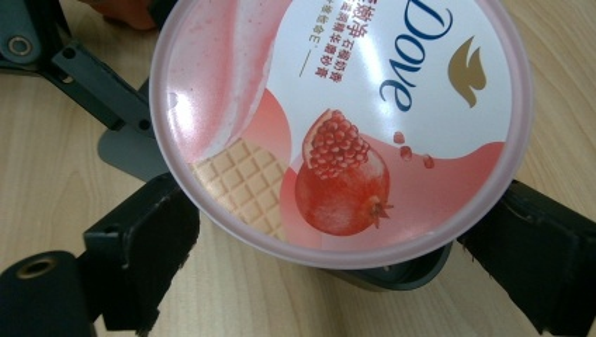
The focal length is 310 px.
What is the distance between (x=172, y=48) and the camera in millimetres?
80

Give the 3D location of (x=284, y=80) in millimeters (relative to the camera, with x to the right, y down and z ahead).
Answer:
(-3, -22, 77)

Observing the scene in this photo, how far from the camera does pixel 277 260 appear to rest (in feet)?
0.58

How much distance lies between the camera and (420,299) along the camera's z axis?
167mm

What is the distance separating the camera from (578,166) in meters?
0.19

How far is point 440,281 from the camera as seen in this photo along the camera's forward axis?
17.0 cm

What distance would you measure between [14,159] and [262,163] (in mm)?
233

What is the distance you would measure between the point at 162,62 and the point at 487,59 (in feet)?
0.26

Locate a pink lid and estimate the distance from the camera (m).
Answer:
(345, 120), 0.068 m

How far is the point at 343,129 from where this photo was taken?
0.220 feet

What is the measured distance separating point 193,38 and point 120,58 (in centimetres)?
20.1

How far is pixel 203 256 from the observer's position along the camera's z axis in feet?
0.59

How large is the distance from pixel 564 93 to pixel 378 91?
0.23 meters

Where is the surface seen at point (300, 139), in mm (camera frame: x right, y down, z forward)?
(1, -6, 67)

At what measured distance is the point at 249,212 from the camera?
6.3 cm

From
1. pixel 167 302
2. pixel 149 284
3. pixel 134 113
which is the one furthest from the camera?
pixel 167 302

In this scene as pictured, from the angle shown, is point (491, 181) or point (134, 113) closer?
point (491, 181)
